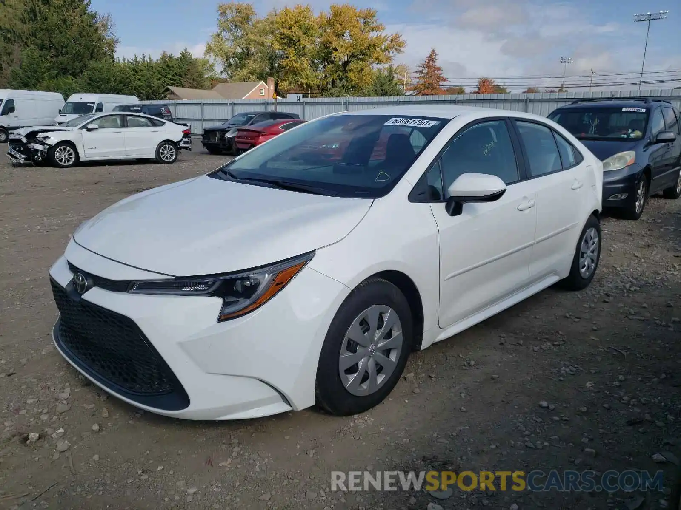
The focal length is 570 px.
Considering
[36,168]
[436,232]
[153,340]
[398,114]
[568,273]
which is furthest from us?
[36,168]

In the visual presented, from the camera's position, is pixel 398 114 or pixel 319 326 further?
pixel 398 114

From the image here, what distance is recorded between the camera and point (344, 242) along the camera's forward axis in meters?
2.81

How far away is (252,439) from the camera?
2889 mm

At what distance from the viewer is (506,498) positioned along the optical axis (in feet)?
8.20

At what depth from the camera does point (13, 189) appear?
11211mm

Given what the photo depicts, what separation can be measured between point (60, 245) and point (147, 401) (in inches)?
190

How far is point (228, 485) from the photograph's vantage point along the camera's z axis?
2.55m

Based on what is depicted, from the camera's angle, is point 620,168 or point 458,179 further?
point 620,168

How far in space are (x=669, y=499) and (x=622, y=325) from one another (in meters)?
2.15

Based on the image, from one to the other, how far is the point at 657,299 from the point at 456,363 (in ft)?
7.94

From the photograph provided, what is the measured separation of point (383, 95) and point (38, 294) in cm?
3802

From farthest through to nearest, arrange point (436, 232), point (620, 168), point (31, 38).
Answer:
point (31, 38), point (620, 168), point (436, 232)

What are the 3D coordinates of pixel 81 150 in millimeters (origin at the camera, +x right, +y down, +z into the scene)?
(-6892, -2792, 15094)

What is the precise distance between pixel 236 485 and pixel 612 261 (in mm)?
5177

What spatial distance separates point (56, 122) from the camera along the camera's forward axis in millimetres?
22734

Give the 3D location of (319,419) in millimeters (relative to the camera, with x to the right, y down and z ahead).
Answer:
(-116, 889, 3064)

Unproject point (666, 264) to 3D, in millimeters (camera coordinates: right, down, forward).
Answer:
(3552, 104, 6176)

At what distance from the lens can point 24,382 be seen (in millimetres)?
3381

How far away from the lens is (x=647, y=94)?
19094 mm

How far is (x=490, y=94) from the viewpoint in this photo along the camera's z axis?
78.2ft

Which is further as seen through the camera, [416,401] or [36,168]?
[36,168]

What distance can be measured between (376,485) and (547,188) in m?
2.74
